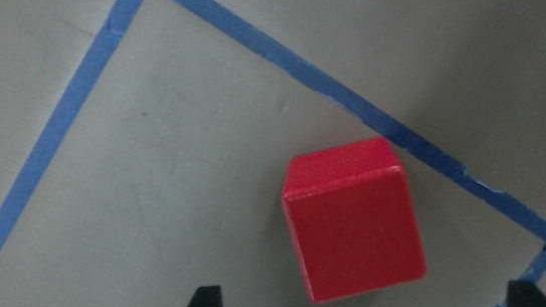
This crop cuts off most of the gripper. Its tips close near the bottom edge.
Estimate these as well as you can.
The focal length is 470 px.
The distance from the gripper fingertips to the red block seen at (352, 219) is what?
(a) 0.055 m
(b) 0.099 m
(c) 0.030 m
(d) 0.179 m
c

